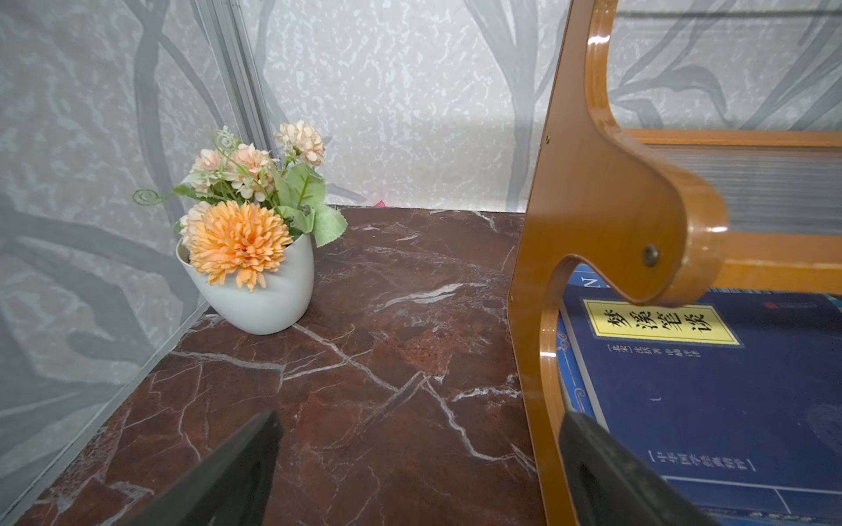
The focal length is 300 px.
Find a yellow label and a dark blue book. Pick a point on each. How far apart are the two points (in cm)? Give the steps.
Yellow label: at (694, 324), depth ~ 20.6 cm
Dark blue book: at (708, 382), depth ~ 17.6 cm
Offset across the image ~ 3.3 cm
Depth offset = 20.6 - 17.6 = 3.0 cm
Distance = sqrt(offset across the image**2 + depth offset**2) = sqrt(3.3**2 + 3.0**2) = 4.5 cm
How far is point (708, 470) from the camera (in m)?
0.144
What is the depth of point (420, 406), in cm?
21.8
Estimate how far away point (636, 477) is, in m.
0.065
